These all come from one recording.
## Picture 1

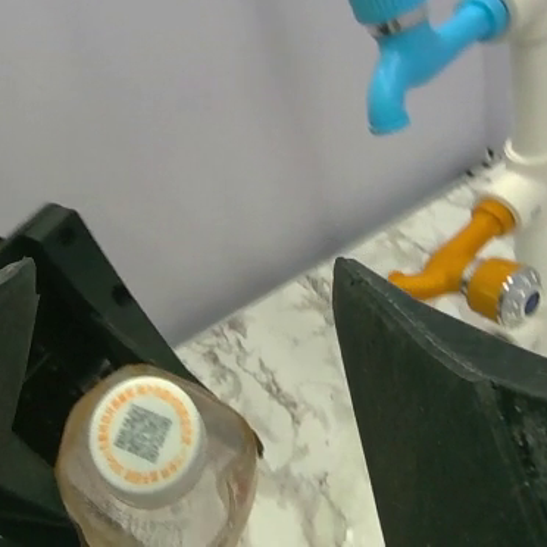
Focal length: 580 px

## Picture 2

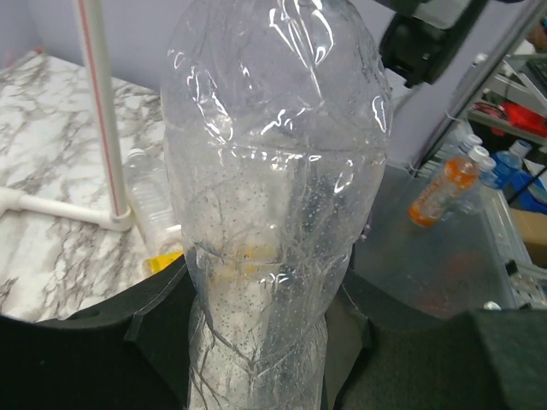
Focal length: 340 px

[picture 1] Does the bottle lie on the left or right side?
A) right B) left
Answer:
B
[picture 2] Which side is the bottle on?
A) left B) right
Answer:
B
